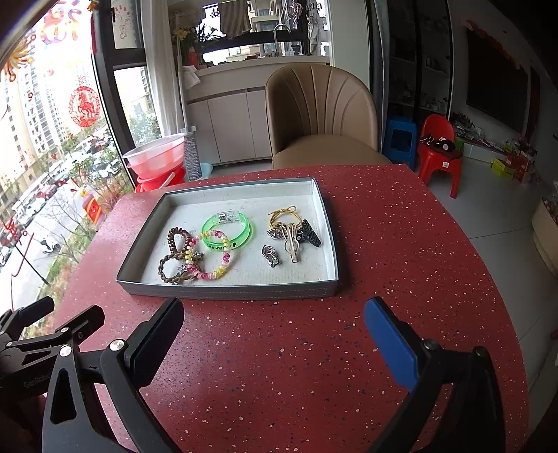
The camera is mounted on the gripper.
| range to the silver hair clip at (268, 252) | 28cm |
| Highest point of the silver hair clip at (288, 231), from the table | 2cm |
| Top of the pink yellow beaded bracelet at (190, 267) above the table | 3cm |
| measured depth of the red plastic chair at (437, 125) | 114cm |
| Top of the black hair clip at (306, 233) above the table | 2cm |
